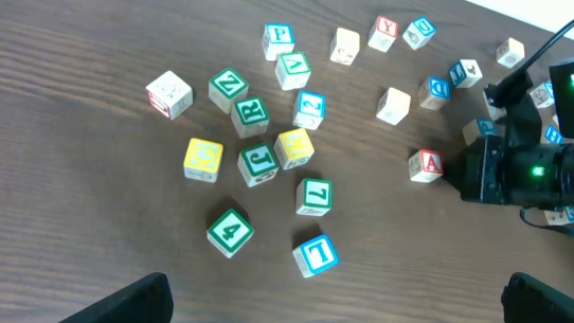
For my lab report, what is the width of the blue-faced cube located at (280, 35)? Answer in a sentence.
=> Edge to edge, the blue-faced cube located at (280, 35) spans 37 mm.
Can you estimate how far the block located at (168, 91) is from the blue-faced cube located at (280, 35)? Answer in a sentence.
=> As the crow flies, the blue-faced cube located at (280, 35) to the block located at (168, 91) is 145 mm.
